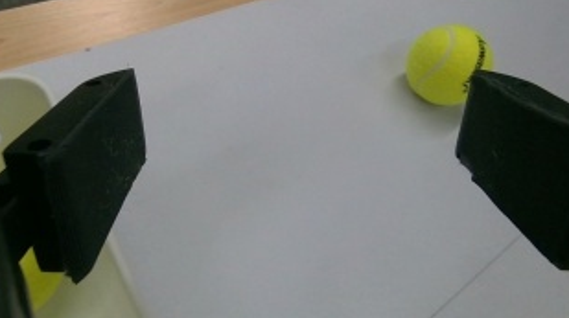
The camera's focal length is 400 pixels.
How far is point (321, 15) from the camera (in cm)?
40.0
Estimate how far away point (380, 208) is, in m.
0.277
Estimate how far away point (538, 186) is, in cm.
7.7
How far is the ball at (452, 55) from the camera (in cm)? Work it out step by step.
Actual size ≈ 6.5 cm
Edge pixels: (420, 96), (474, 28)
Size in pixels = √((474 − 420)² + (96 − 28)²) = 87 px
Depth = focal length × actual size / size in pixels = 400 × 6.5 / 87 = 29.9 cm
